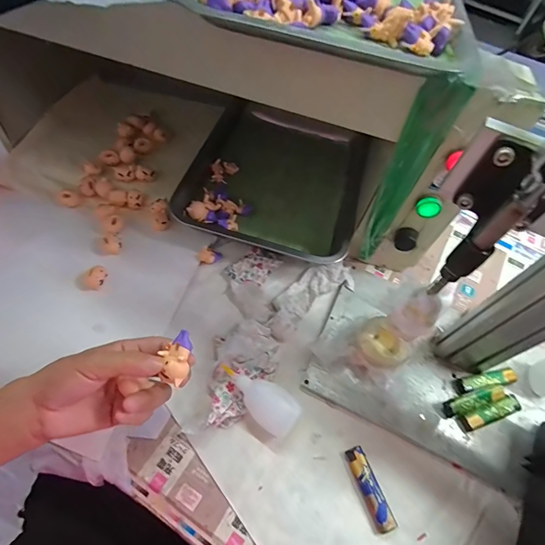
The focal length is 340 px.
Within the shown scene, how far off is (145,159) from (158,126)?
7.0 cm

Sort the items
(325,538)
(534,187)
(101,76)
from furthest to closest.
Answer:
(101,76) > (325,538) > (534,187)

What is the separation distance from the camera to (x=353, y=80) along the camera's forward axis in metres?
0.383

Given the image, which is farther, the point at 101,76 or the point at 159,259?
the point at 101,76

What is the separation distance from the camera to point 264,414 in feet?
1.266

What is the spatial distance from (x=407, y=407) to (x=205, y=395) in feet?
0.798

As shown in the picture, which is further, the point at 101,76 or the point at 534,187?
the point at 101,76

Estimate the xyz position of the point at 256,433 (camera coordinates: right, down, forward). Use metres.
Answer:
(-0.018, 0.183, 0.390)

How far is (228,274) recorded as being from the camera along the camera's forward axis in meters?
0.490

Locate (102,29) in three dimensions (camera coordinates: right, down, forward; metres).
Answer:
(-0.160, -0.228, 0.324)

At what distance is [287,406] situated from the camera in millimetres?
387

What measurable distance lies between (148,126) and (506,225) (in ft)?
1.879

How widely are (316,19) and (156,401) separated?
0.378 meters

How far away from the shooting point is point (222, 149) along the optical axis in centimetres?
59.0

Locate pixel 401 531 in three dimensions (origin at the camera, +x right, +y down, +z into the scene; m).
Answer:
(0.134, 0.269, 0.358)

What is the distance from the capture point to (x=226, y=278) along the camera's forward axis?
487 millimetres

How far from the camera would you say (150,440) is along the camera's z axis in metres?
0.375

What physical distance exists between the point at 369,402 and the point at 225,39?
434mm

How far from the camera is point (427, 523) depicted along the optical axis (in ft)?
1.193

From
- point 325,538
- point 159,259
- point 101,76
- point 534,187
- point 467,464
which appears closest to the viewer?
point 534,187

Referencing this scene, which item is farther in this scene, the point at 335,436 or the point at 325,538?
the point at 335,436

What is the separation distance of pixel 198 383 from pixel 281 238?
0.789 ft

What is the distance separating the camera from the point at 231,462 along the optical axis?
0.372m
